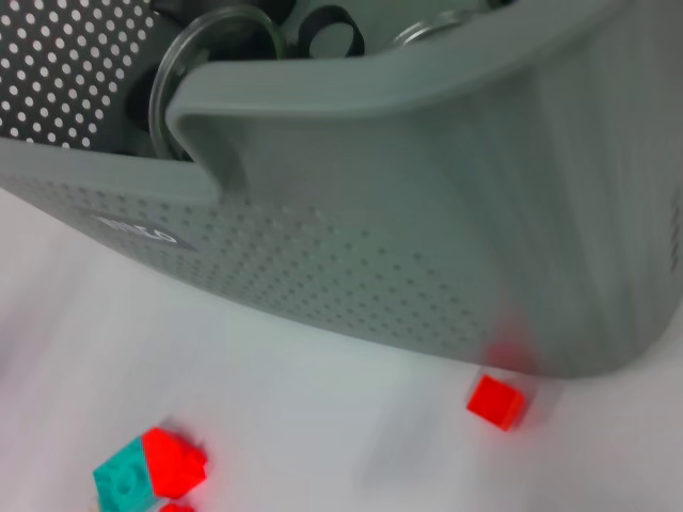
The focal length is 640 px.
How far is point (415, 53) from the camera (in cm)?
8.9
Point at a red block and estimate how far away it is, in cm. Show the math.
Pixel: (496, 402)
Edge pixels: (487, 419), (507, 385)
Size in the image = sqrt((507 - 487)**2 + (419 - 385)**2) = 39 px
True size ~ 1.5 cm
Depth = focal length * true size / size in the image = 640 * 1.5 / 39 = 24.6 cm
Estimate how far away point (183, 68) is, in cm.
30.1
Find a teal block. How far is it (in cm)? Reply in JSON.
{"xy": [122, 479], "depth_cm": 31.3}
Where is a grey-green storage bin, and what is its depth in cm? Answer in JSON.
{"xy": [461, 194], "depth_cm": 12.1}
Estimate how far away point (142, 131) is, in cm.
42.4
